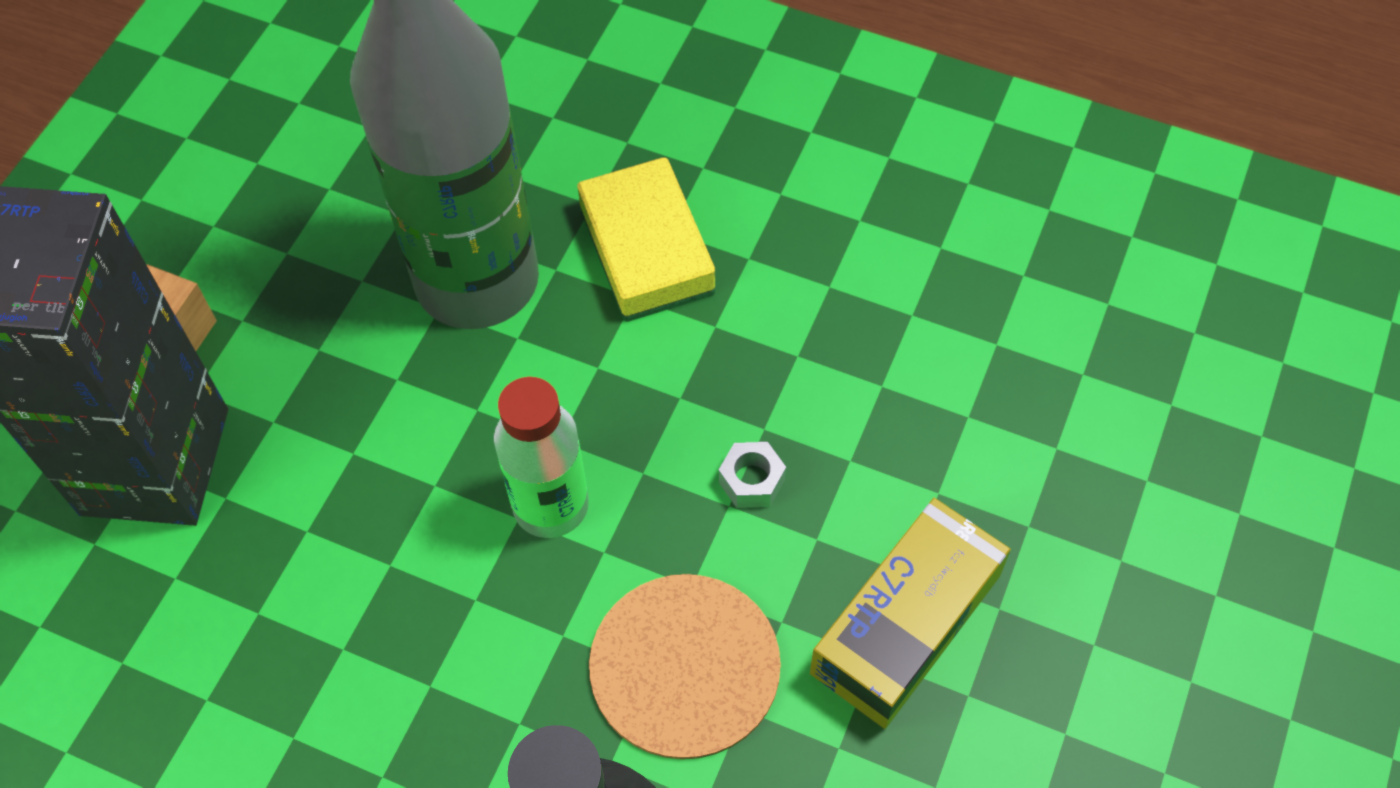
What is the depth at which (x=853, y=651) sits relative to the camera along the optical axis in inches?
31.52

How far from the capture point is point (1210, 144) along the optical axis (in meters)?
1.001

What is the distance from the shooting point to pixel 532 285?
3.105 feet

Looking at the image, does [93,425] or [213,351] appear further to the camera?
[213,351]

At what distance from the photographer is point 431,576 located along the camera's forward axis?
86.5 cm

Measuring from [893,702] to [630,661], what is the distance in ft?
0.465

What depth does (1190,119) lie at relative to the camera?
181.1 centimetres

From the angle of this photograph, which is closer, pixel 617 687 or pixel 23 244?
pixel 23 244

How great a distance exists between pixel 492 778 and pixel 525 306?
0.285 meters

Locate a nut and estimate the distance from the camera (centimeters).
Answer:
[752,458], 88.8 centimeters

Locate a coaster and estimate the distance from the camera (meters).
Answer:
[685,666], 0.834 meters

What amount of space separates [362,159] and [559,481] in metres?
0.302

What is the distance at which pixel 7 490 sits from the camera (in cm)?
89.4

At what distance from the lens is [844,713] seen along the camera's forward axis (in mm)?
825

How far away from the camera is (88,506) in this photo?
2.860 feet

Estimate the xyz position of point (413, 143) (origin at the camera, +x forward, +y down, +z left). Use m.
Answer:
(0.788, -0.124, 0.142)

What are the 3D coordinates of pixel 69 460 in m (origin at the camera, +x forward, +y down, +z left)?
(0.820, 0.034, 0.326)

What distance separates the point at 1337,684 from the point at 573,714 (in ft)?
1.310
